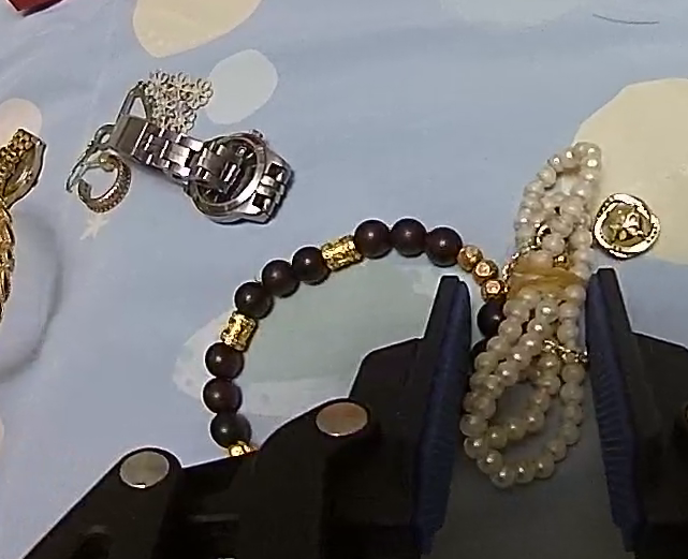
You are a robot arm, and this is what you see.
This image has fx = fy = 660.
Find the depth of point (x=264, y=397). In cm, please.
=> 14.4 centimeters
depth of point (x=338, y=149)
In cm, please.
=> 16.2 centimeters
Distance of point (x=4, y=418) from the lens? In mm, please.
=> 171 millimeters
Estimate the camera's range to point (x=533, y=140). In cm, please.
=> 14.3 centimeters
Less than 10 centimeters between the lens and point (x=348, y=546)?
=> Yes
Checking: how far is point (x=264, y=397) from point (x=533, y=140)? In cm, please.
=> 8.4 centimeters
